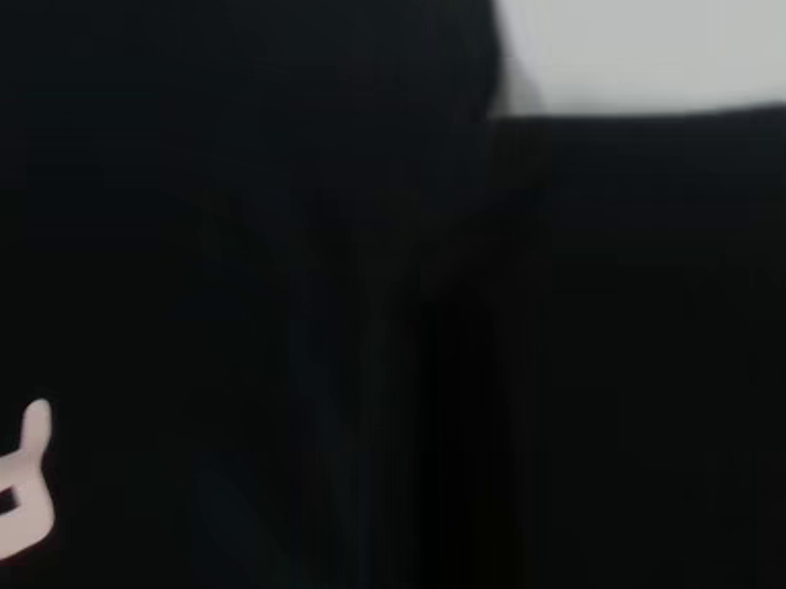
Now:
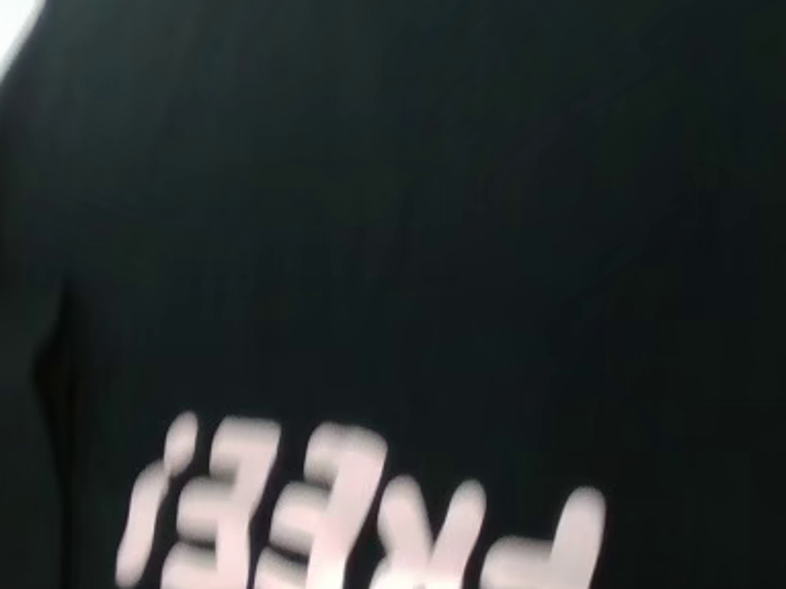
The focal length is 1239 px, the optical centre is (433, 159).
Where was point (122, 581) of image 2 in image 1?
out of view
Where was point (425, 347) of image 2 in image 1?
out of view
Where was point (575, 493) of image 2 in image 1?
[29, 407]
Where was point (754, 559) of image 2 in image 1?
[129, 384]
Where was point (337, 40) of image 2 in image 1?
out of view
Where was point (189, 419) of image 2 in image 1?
out of view
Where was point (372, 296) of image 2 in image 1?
out of view
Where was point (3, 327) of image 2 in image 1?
out of view
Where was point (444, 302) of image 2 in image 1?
out of view
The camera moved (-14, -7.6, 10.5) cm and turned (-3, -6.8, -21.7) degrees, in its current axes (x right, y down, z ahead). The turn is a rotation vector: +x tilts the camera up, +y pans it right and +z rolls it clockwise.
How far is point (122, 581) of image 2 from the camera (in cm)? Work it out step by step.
Match in image 1: out of view, so can't triangulate
Estimated depth ~ 39.8 cm
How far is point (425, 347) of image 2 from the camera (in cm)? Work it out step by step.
Match in image 1: out of view, so can't triangulate
Estimated depth ~ 37.5 cm
